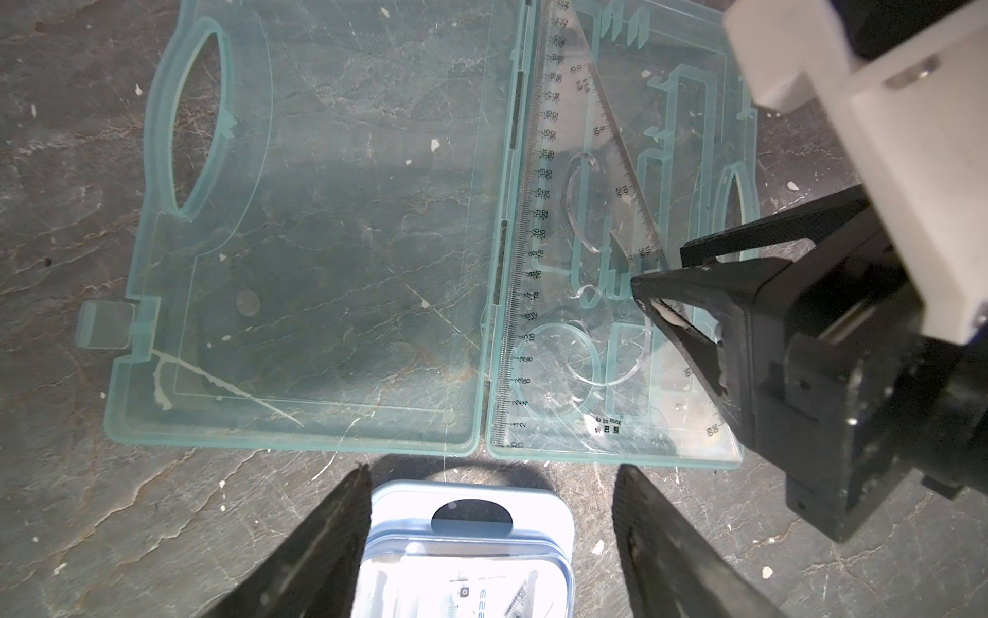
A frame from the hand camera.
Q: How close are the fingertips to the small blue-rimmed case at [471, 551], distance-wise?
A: 79 mm
